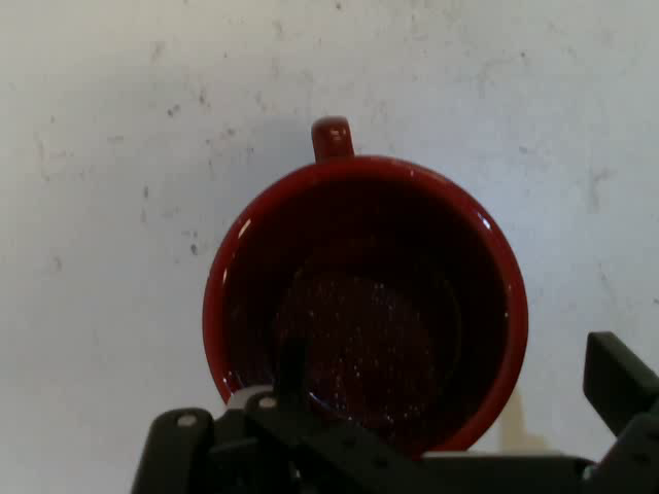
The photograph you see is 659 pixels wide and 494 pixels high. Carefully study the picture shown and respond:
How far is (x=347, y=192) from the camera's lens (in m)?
0.213

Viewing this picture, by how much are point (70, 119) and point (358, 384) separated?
190 mm

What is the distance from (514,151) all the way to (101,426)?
0.224 meters

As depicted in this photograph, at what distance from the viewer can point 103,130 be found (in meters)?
0.306

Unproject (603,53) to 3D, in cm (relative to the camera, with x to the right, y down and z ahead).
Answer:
(12.4, -8.8, 28.6)

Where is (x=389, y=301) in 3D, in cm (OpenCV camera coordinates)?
(2.6, 2.4, 27.1)

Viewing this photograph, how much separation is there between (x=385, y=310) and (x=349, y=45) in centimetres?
12.8

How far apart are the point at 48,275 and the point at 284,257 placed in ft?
0.410

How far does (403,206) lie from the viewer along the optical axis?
0.733 feet

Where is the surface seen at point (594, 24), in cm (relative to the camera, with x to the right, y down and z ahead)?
(12.1, -10.2, 28.9)

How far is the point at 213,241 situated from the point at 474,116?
0.439ft

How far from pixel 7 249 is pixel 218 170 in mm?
108

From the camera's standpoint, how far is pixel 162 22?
312 mm

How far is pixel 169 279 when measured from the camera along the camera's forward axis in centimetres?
29.0

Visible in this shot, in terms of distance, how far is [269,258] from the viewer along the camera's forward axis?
231 millimetres

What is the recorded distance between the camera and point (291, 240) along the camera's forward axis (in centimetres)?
23.9

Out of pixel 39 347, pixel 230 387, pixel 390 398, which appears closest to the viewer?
pixel 230 387

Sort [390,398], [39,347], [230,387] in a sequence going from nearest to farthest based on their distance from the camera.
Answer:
[230,387]
[390,398]
[39,347]

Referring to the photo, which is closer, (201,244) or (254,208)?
(254,208)

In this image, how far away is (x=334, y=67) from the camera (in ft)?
0.980

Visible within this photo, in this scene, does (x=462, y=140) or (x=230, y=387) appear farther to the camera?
(x=462, y=140)

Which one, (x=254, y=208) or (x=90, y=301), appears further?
(x=90, y=301)

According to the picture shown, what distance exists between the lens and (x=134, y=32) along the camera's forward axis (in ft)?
1.026
